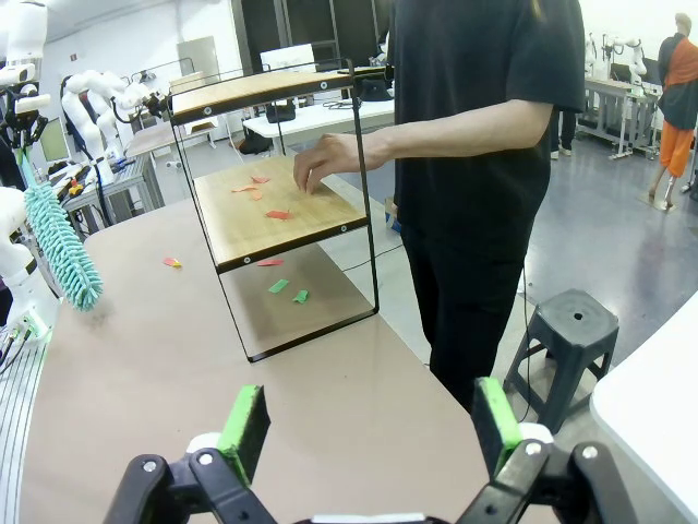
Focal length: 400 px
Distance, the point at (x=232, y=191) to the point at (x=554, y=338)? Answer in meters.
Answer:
0.972 meters
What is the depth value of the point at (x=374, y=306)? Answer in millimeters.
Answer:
605 millimeters
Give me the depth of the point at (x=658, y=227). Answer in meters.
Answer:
2.250 meters
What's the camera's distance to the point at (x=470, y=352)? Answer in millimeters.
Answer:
791 millimeters
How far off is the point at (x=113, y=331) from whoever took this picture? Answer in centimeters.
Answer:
62.9 centimeters
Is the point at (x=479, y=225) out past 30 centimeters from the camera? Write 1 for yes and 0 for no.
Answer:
1
